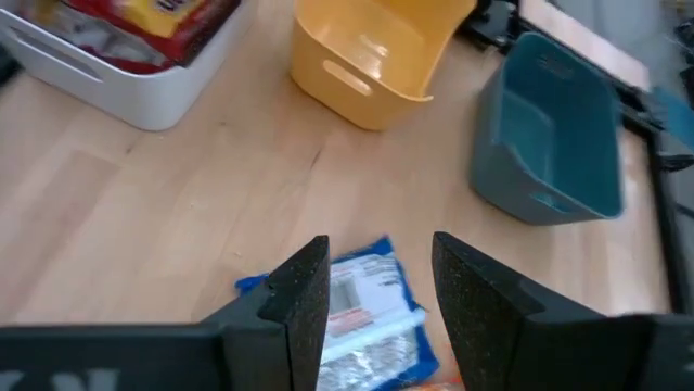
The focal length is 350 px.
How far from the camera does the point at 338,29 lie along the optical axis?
1.288 feet

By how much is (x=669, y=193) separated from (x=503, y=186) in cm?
35.0

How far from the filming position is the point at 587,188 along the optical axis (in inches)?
15.00

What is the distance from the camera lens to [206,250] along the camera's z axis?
0.859 feet

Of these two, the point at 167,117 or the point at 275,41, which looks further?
the point at 275,41

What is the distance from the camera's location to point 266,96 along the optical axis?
12.97 inches

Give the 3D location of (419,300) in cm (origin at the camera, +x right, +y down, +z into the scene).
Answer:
(6.6, 9.3, 31.3)

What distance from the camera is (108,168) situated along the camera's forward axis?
0.844 feet

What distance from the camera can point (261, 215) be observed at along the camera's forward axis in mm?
288

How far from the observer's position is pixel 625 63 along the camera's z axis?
0.614 m

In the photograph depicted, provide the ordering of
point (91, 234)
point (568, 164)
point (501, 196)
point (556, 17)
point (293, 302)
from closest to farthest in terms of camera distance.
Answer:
point (293, 302) < point (91, 234) < point (501, 196) < point (568, 164) < point (556, 17)

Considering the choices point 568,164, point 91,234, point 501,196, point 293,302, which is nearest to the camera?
point 293,302

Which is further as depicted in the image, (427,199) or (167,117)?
(427,199)

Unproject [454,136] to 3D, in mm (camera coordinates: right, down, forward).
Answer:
(126, -68, 404)

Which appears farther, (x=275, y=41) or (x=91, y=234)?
(x=275, y=41)

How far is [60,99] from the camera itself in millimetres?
263

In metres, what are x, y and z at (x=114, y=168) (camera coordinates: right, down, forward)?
(-0.171, -0.020, 0.259)

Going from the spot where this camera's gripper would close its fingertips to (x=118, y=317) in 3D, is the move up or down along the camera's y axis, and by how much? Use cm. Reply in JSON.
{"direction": "down", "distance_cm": 6.0}

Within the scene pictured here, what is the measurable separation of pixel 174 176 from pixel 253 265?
0.093 m

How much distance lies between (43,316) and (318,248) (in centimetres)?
22.2

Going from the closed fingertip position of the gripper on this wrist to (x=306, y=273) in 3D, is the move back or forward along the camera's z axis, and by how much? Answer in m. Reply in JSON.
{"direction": "back", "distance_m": 0.030}

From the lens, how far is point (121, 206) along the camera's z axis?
9.91 inches

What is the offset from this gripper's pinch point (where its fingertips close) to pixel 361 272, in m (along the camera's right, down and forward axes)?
(0.002, 0.039, 0.159)

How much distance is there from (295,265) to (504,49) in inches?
20.15

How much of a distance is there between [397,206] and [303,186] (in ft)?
0.309

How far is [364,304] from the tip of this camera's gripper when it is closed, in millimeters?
159

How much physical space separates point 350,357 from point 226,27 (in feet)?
0.890
